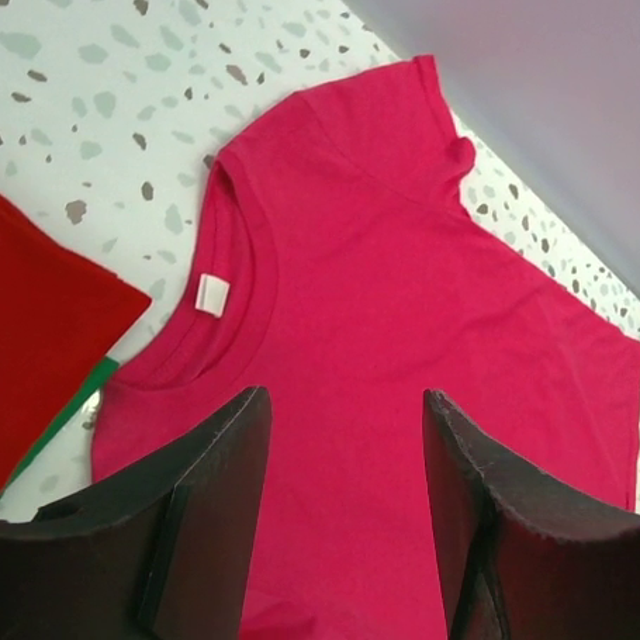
Question: How far laterally do the gripper fingers have to travel to be aligned with the cloth near x=17, y=317 in cm?
Answer: Close to 18cm left.

Question: How far is the cloth near x=17, y=317 from me, looking through this camera in cm?
Answer: 29cm.

Question: distance from fingertips to the pink t-shirt near x=370, y=296 in cm?
Answer: The fingertips are 34cm from the pink t-shirt near x=370, y=296.

